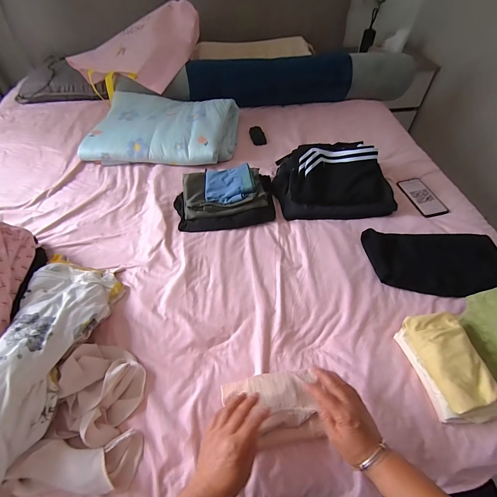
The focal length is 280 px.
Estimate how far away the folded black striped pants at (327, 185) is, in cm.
84.3
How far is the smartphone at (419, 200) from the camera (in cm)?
86.2
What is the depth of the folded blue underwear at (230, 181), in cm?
82.1
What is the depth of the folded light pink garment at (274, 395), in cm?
49.6
